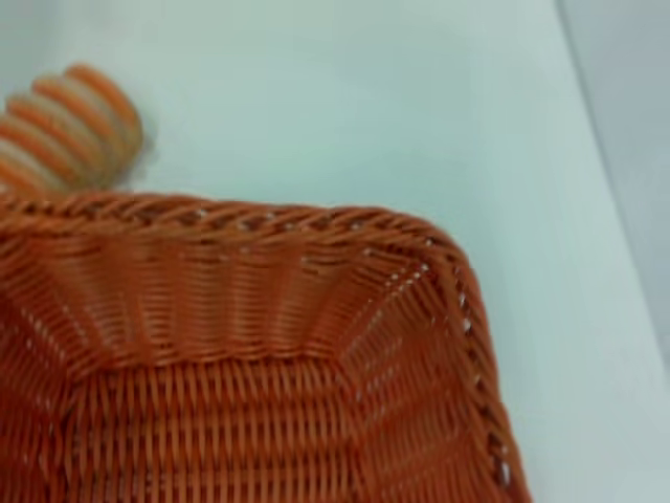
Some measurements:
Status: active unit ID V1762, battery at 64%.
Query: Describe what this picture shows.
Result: An empty reddish-orange woven basket sits on a pale surface, with a striped orange and tan item that looks like bread just behind it at the left.
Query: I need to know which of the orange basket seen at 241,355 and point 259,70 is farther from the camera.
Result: Farther: point 259,70
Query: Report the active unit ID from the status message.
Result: The active unit ID is V1762.
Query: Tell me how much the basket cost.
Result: Can't tell from the photo.
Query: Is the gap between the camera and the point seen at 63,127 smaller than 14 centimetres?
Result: No
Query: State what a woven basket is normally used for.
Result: It is normally used for holding, carrying or serving things such as food.
